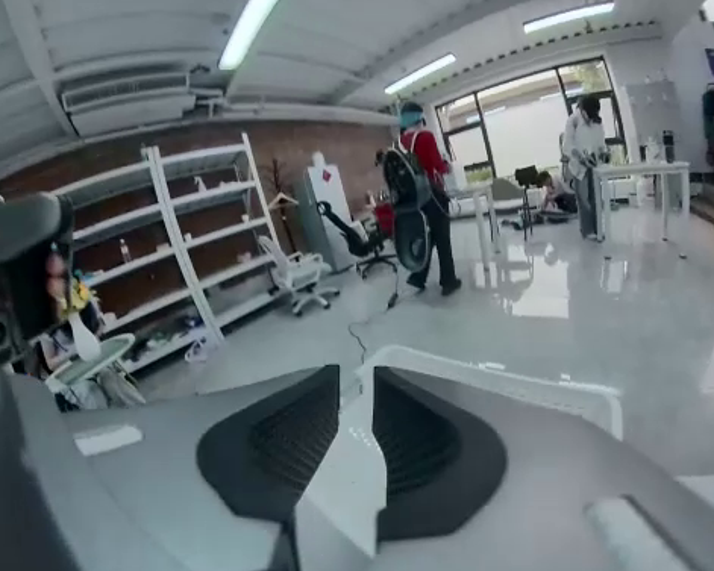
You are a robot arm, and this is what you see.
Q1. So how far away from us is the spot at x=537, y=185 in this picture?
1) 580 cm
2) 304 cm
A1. 2) 304 cm

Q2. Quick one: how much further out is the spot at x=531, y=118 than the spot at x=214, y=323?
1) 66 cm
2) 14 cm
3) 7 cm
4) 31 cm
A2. 1) 66 cm

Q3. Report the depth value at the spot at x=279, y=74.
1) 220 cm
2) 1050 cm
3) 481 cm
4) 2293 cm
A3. 1) 220 cm

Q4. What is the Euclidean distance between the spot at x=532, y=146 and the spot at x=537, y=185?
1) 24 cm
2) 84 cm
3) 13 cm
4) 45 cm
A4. 2) 84 cm

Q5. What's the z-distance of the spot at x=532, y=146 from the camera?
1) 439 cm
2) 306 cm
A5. 2) 306 cm

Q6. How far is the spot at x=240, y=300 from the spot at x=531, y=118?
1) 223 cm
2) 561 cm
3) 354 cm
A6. 2) 561 cm

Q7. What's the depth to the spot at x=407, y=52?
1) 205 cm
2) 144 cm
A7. 1) 205 cm

